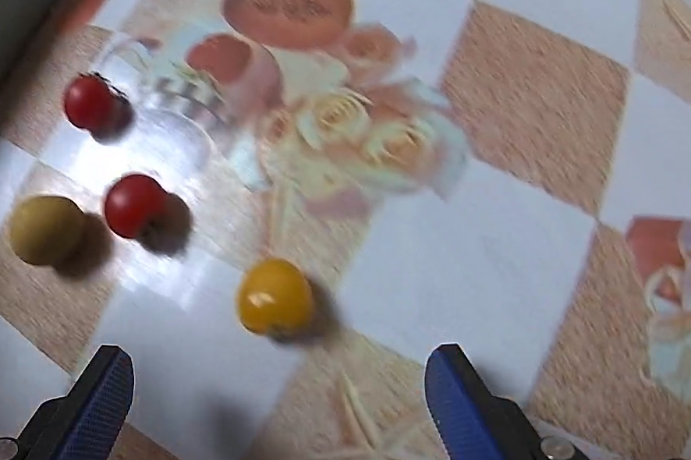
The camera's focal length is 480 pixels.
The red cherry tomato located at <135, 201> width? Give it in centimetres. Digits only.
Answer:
2.1
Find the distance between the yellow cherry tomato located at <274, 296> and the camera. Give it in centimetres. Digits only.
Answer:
12.8
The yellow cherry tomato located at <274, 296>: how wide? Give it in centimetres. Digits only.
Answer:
2.1
